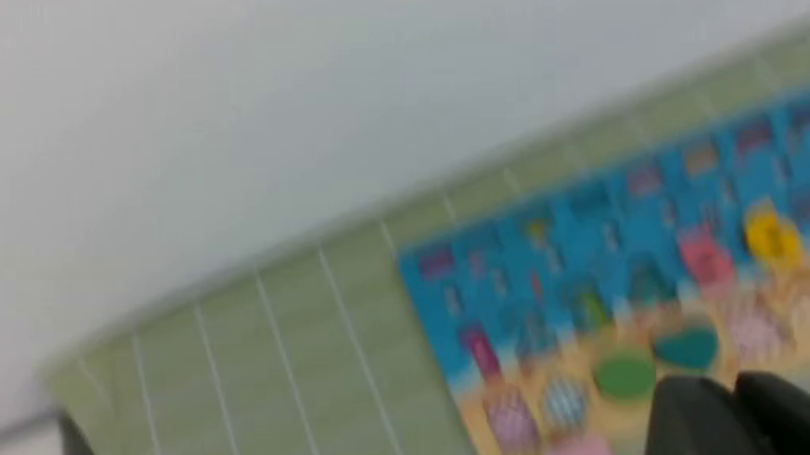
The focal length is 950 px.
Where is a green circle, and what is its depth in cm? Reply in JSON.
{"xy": [625, 374], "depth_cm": 54.5}
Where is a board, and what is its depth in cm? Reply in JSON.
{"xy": [694, 256], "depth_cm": 57.7}
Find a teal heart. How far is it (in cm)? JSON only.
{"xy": [688, 349], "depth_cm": 54.4}
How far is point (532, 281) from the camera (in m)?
0.595
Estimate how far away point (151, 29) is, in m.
0.505
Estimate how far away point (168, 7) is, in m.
0.498
